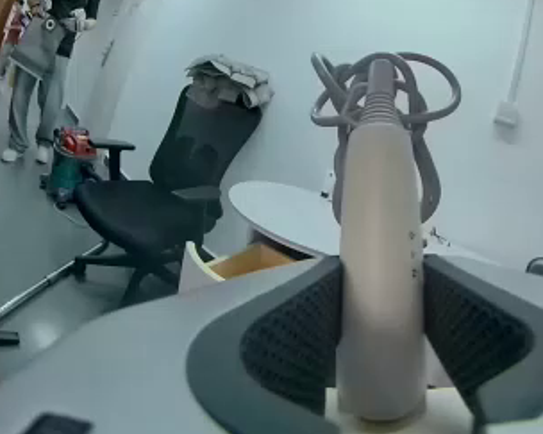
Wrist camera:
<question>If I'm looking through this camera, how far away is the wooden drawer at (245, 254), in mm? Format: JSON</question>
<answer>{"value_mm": 830}</answer>
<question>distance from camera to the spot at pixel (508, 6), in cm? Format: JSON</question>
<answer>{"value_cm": 60.0}</answer>
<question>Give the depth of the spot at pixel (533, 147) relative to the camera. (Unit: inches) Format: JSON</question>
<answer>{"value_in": 26.8}</answer>
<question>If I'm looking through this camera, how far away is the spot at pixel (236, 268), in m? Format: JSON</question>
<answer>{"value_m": 0.812}</answer>
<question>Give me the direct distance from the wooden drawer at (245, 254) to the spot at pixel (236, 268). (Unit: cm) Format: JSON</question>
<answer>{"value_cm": 4.7}</answer>
